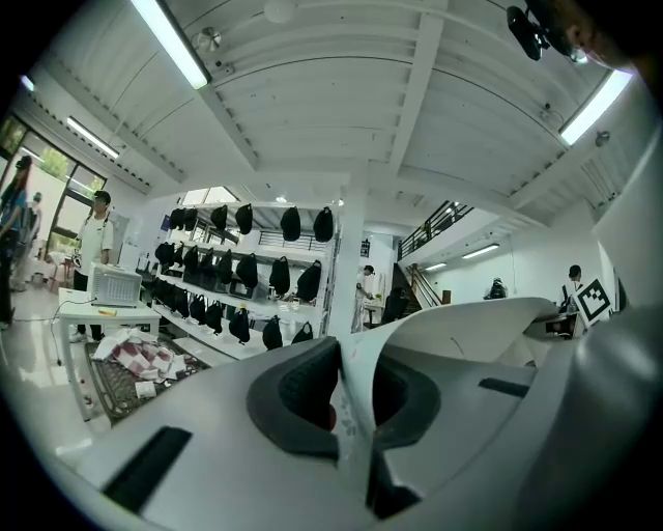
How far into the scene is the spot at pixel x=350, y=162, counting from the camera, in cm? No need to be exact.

Approximately 175 cm

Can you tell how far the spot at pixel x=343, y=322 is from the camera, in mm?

Approximately 1433 mm

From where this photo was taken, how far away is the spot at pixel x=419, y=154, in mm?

Approximately 1465 mm

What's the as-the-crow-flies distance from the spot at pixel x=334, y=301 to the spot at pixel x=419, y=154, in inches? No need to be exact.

Approximately 75 in

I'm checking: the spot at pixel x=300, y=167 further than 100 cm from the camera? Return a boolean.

True

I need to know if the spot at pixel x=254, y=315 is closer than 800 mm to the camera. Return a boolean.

False

